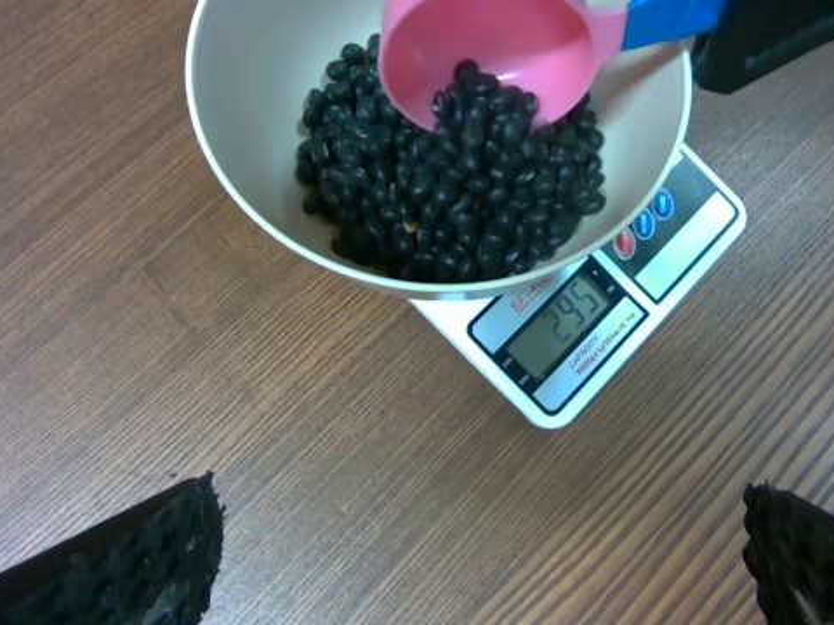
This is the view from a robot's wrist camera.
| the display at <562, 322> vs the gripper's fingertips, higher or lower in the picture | higher |
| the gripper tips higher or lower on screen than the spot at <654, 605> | higher |
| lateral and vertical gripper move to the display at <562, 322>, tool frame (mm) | 30 right, 44 down |
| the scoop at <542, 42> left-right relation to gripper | right |
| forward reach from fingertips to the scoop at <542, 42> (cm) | 15.7 |
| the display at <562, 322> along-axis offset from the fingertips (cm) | 15.8 |
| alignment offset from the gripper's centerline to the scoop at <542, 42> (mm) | 17 right, 71 up |
